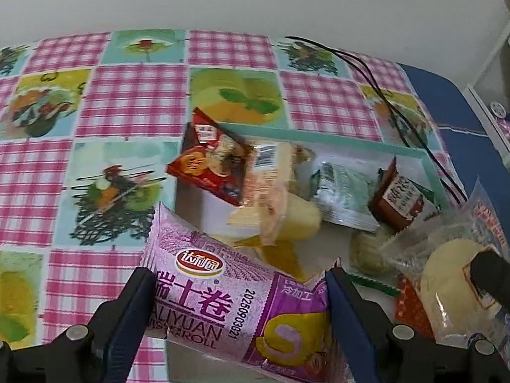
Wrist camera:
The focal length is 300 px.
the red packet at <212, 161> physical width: 0.06 meters
